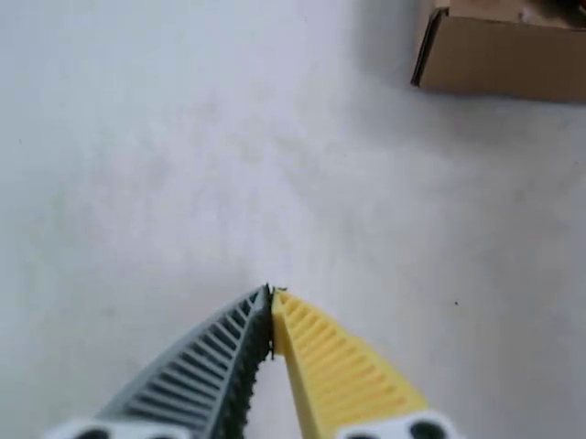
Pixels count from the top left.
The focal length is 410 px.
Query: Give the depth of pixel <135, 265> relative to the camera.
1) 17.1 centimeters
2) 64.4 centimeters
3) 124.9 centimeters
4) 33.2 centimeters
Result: 1
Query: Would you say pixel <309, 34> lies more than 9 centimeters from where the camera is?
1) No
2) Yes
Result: 2
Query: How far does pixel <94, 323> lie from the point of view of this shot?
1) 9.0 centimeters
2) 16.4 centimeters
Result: 2
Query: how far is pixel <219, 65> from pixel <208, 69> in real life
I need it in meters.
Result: 0.006 meters.
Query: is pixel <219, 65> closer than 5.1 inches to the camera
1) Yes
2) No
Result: 2
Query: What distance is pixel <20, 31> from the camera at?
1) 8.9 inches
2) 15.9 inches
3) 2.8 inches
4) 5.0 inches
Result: 1
